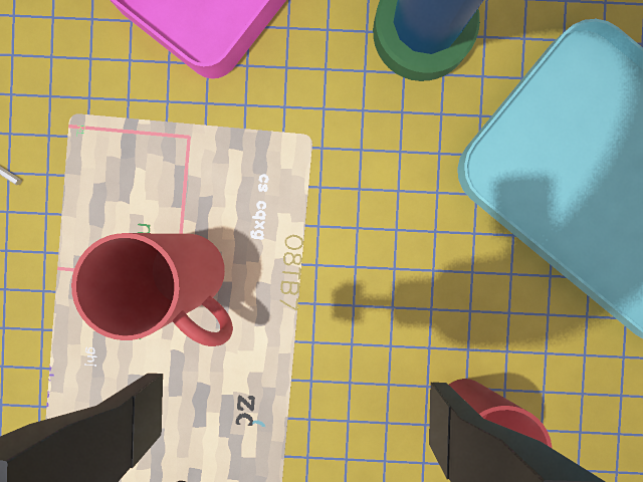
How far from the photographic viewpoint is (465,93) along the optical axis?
33.6 cm

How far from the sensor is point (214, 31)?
13.11 inches

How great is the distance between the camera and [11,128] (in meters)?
0.338

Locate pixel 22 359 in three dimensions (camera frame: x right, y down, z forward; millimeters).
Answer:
(-277, 110, 342)

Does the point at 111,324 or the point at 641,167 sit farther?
the point at 641,167

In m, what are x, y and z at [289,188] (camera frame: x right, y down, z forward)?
(-0.029, -0.048, 0.338)

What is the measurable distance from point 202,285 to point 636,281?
38.0cm

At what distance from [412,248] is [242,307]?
16.5 cm

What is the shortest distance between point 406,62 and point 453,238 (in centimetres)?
16.0

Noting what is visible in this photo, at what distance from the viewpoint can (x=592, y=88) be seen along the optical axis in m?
0.333

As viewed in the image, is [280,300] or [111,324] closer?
[111,324]

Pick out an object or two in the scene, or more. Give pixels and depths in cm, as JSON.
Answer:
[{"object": "tray", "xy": [573, 165], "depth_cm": 33.4}, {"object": "mug", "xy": [143, 285], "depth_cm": 31.4}]

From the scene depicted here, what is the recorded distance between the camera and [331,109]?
0.337 meters

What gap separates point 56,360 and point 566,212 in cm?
48.6

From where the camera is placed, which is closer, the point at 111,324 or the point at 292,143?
the point at 111,324

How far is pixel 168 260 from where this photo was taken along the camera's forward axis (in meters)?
0.231

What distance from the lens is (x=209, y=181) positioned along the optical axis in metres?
0.338

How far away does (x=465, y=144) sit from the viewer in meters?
0.337
